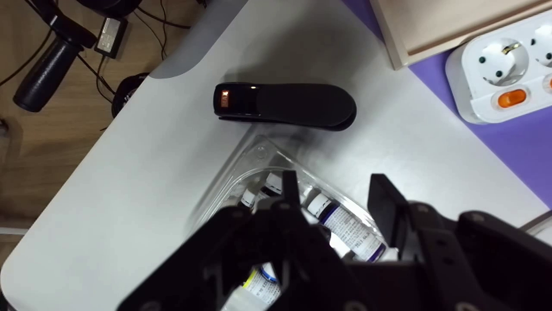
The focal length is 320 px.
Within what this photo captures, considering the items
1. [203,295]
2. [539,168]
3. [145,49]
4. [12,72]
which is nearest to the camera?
[203,295]

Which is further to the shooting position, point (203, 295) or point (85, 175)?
point (85, 175)

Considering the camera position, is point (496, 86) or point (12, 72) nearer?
point (496, 86)

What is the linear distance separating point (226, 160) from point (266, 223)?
218 mm

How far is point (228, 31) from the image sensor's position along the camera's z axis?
1.063 ft

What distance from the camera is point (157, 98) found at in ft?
1.106

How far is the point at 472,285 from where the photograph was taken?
0.077 meters

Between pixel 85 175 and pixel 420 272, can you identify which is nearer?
pixel 420 272

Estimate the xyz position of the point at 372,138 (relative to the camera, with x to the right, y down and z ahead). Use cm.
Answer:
(9.4, -1.8, 31.5)

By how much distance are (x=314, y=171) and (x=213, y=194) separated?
0.361ft

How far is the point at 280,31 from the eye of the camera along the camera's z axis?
0.318 m

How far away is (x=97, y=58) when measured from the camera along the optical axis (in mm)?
1120

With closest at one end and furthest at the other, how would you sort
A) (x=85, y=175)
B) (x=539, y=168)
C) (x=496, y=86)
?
(x=496, y=86) → (x=539, y=168) → (x=85, y=175)

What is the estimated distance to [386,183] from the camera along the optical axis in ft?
0.497

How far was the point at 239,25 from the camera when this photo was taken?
0.322 meters

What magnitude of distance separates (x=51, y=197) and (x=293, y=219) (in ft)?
4.502

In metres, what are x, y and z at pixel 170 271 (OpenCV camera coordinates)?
(-0.030, 0.032, 0.089)

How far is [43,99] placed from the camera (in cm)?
32.7

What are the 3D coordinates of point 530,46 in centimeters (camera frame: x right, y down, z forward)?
(20.8, -9.2, 26.2)

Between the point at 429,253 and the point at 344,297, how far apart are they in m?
0.035

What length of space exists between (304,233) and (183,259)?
38 millimetres

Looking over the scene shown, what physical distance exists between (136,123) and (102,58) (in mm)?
955

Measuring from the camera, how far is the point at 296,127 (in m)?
0.323
